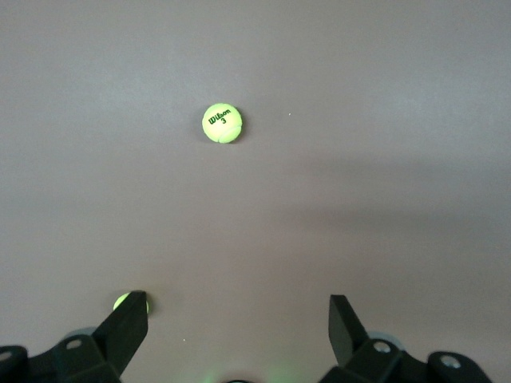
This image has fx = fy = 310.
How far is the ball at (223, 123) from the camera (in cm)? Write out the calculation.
Real span ≈ 7.0 cm
Opposite edges: (202, 123), (243, 123)
Span in the image = 243 - 202 = 41 px
Distance = focal length * real span / span in the image = 310 * 7.0 / 41 = 52.9 cm
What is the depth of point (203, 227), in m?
0.623
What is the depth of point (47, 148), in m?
0.594
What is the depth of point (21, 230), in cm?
63.0
